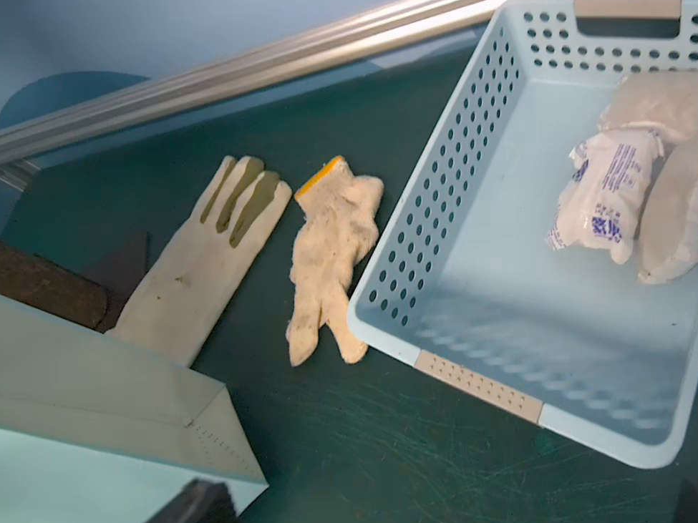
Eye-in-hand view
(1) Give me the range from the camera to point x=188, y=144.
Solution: About 70.9 cm.
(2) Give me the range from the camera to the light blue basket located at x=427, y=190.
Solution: About 37.5 cm.
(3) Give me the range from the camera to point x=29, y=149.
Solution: About 79.3 cm.
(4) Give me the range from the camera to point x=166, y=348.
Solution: About 53.5 cm.
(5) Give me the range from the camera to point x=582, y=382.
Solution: About 31.0 cm.
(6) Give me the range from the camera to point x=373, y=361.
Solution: About 40.9 cm.
